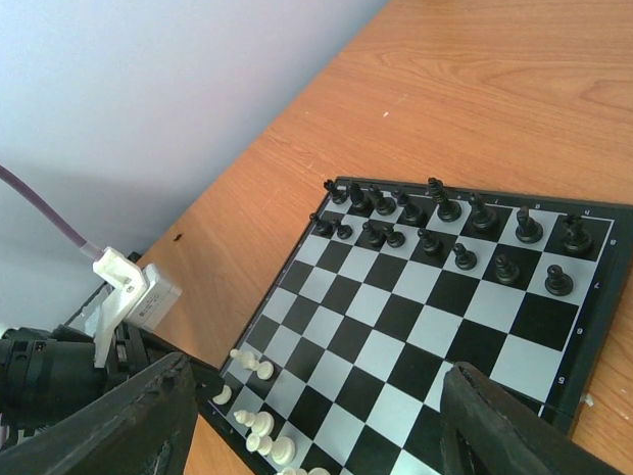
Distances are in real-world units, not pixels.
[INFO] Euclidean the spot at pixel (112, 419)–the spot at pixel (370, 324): 272 mm
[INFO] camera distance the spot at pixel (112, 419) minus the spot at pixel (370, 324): -259 mm
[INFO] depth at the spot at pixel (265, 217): 518 mm
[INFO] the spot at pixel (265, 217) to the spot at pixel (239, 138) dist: 251 mm
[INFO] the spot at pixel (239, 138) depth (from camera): 708 mm
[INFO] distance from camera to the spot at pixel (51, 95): 554 mm
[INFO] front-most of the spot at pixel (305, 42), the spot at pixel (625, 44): the spot at pixel (625, 44)
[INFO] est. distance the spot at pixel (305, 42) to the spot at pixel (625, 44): 479 mm
